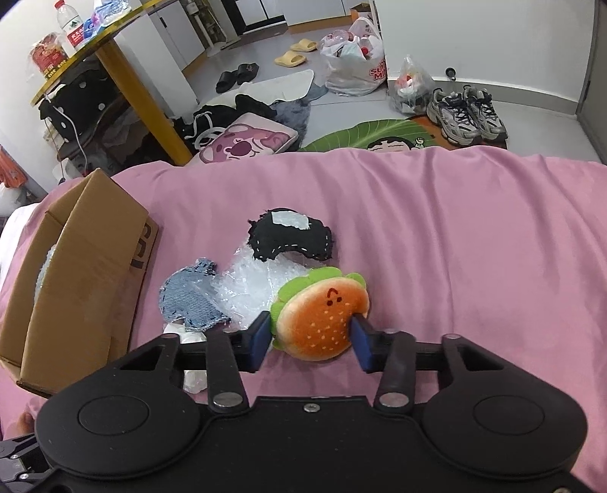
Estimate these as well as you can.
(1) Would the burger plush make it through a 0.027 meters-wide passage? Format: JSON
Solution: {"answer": false}
